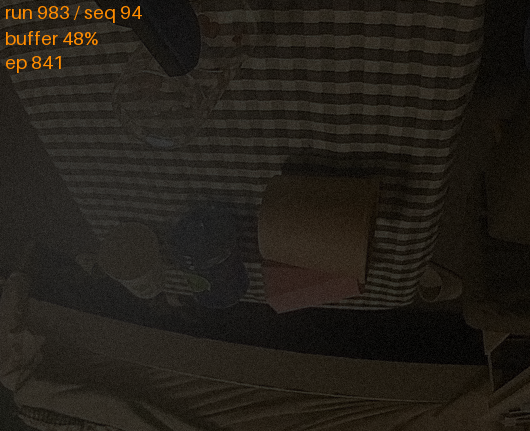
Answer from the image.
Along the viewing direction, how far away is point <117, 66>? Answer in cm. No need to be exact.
It's 33 cm away.
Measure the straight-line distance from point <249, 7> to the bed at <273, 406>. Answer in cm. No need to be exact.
approx 130 cm
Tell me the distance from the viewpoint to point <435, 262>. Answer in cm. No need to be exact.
It's roughly 131 cm from the lens.
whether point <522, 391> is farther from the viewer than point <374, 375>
no
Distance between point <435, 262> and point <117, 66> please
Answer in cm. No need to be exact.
Roughly 120 cm.
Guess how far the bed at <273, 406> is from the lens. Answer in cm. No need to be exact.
Looks like 134 cm.
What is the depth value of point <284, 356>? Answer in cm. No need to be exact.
About 142 cm from the camera.
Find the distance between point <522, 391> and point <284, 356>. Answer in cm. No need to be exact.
Best guess: 76 cm.
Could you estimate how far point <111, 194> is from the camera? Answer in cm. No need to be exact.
Its depth is about 47 cm.
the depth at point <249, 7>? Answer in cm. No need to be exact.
Around 27 cm.
